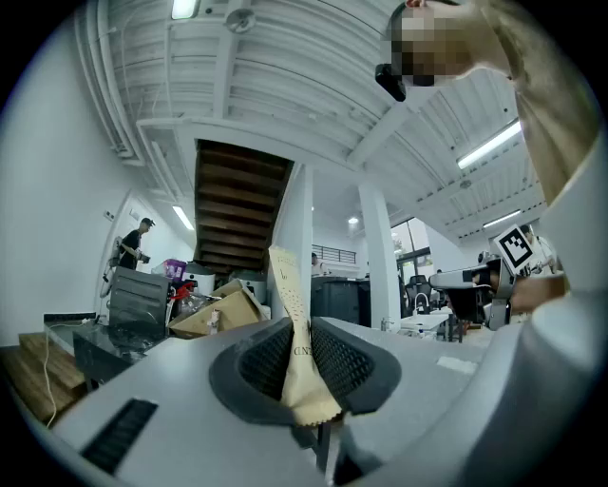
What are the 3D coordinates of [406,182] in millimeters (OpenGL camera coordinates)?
(1815, 1120, -2124)

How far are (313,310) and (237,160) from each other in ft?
6.90

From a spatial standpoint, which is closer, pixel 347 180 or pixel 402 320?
pixel 402 320

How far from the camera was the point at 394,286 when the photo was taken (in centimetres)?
138.3

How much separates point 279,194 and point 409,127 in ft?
6.61

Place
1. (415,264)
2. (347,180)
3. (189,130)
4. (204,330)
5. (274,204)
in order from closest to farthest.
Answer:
(204,330) → (189,130) → (347,180) → (274,204) → (415,264)

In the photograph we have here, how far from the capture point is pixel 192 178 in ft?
6.11

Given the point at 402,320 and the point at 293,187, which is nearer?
the point at 402,320

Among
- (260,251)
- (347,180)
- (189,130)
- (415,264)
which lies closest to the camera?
(189,130)

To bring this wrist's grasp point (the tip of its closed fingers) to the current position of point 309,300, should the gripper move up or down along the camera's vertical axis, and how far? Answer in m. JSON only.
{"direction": "down", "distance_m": 0.434}

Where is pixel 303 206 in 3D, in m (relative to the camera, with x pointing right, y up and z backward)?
(-0.007, 0.413, -1.524)

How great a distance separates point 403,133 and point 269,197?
2.11 m

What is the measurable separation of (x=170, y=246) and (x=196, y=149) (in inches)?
112.60

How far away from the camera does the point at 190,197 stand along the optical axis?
8.118 ft

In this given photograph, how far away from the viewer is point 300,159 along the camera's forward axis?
1654 mm

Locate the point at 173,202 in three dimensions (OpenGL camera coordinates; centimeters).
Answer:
(-267.8, 87.8, -227.3)

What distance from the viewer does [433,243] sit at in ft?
15.09

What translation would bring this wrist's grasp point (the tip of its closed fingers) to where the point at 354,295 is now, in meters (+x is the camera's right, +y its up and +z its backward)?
(0.559, -0.512, -1.400)

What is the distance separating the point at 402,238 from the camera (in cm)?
641.9

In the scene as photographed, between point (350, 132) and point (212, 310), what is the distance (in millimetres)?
2264

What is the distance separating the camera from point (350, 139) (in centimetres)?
157.7

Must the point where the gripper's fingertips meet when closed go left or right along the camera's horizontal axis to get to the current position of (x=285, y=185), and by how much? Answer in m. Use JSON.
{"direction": "left", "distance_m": 0.279}

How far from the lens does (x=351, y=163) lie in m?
1.75

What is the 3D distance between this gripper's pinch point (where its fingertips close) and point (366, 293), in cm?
193.6

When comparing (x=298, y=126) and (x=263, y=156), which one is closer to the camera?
(x=298, y=126)

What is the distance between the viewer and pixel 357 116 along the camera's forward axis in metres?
1.27

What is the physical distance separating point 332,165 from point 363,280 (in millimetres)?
1495
